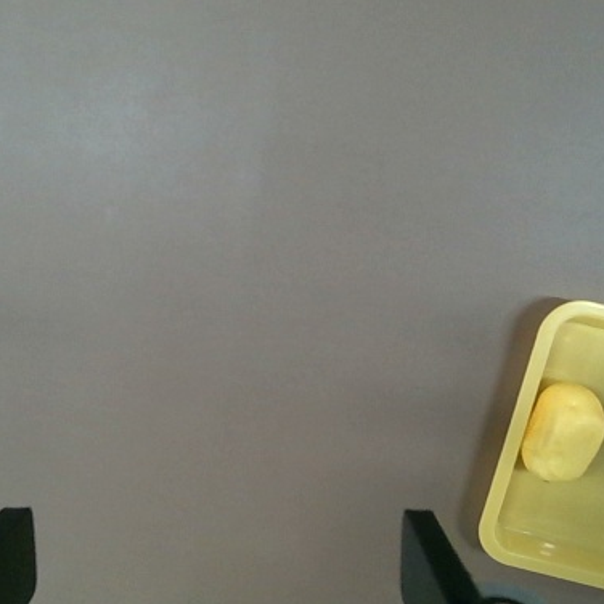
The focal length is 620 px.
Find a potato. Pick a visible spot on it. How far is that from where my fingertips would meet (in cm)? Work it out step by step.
Where the fingertips would meet: at (219, 550), depth ≈ 16.4 cm
Potato: at (566, 429), depth ≈ 55.6 cm
Ahead = object depth - fingertip depth = 55.6 - 16.4 = 39.2 cm
Right of the fingertips ≈ 28.7 cm
Down from the fingertips ≈ 4.1 cm
Distance = √(ahead² + right² + down²) = √(39.2² + 28.7² + 4.1²) = 48.8 cm
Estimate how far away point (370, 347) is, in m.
0.606
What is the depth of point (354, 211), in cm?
58.7
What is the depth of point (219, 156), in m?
0.594
